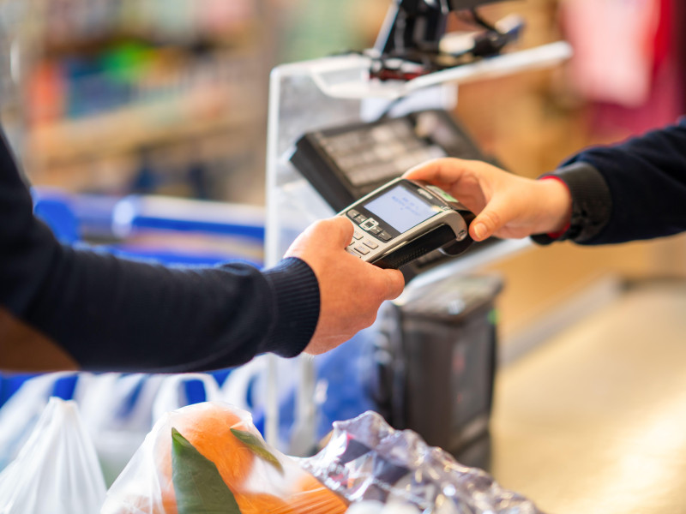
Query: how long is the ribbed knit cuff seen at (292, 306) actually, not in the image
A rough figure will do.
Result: 0.08 m
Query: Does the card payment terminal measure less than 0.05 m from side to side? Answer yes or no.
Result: no
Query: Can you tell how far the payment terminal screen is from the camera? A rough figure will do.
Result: 1.11 m
